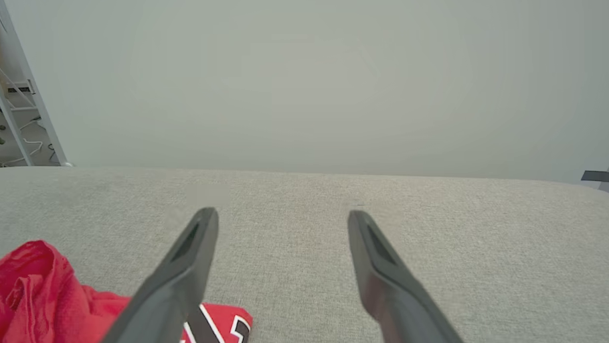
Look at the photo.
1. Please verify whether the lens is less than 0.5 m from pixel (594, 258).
yes
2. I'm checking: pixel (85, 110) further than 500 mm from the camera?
yes
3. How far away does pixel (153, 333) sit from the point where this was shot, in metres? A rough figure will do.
0.06 m
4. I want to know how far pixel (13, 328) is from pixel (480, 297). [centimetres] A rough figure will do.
32 cm
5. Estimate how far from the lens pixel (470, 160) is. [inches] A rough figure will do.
25 in
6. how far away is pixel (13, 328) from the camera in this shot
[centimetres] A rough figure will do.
17 cm
